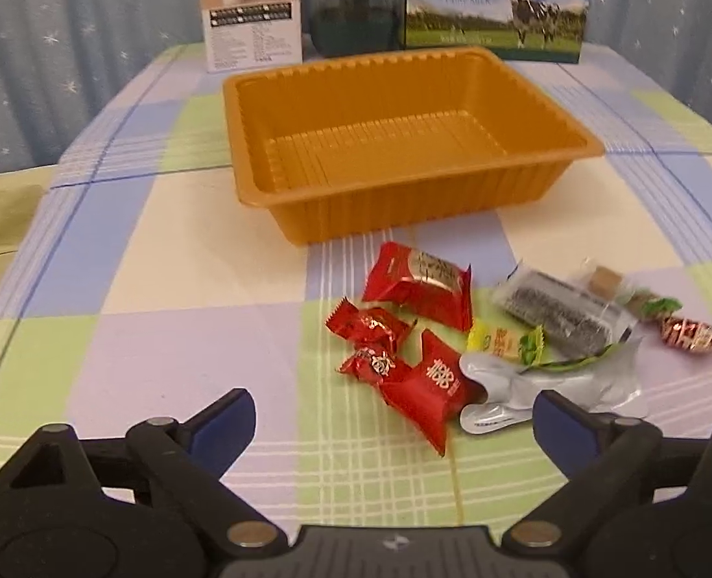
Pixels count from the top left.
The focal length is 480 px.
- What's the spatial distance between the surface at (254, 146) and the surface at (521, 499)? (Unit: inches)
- 12.4 inches
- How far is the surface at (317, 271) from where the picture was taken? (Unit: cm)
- Looks like 32.9 centimeters.
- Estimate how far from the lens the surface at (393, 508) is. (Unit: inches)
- The surface at (393, 508) sits about 8.4 inches away.
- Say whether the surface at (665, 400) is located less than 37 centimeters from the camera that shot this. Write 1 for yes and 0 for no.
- 1
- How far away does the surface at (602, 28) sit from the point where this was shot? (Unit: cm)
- Estimated at 74.9 centimeters.
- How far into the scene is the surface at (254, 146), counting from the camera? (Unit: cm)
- Close to 37.2 centimeters.
